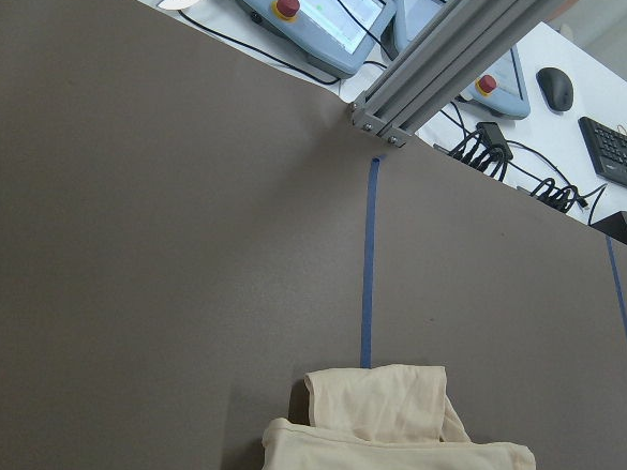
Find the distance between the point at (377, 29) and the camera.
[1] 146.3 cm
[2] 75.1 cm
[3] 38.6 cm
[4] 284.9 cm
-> [2]
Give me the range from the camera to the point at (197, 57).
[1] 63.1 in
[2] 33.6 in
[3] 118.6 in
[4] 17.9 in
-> [4]
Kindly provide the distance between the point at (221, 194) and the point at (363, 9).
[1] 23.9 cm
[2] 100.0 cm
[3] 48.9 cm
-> [3]
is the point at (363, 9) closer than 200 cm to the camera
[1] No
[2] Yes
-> [2]
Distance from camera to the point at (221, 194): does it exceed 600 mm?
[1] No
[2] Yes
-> [1]
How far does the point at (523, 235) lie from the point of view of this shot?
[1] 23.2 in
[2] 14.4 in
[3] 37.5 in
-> [1]
